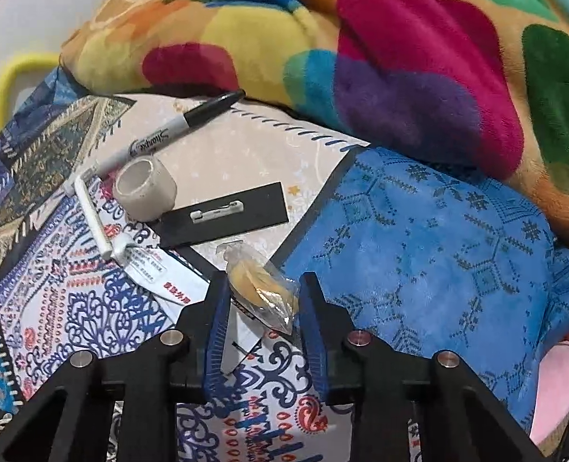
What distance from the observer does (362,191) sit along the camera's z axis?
152 mm

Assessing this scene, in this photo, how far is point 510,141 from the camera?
0.14 meters

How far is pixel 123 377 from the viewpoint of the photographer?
0.07 meters

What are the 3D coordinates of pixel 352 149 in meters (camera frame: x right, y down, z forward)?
(0.040, -0.047, 0.166)

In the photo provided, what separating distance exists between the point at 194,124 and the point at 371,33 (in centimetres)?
15.1

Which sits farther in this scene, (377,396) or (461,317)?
(461,317)

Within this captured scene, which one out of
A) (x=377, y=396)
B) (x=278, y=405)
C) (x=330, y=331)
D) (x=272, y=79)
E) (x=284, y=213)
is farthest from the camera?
(x=272, y=79)

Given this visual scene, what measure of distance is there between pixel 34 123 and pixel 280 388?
0.49 metres

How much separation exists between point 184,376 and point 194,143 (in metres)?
0.17

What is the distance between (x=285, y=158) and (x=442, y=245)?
10.1cm

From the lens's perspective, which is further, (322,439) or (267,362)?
(267,362)

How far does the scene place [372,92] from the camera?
19.4 cm

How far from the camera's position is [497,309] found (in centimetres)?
10.9

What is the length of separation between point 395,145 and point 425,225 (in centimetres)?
8.6

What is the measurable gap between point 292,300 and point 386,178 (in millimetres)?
81

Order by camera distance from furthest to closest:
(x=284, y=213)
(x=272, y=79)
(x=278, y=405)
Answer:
(x=272, y=79) → (x=284, y=213) → (x=278, y=405)

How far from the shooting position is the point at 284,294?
0.411 ft

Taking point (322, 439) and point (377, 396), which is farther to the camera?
point (322, 439)

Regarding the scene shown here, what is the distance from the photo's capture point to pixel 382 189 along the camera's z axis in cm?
15.0

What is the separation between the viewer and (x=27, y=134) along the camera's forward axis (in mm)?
292

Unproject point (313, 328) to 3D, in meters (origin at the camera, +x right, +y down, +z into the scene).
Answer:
(0.010, 0.032, 0.094)

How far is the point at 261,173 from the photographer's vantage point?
0.17 meters

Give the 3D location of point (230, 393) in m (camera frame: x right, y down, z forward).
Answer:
(-0.022, 0.073, 0.118)
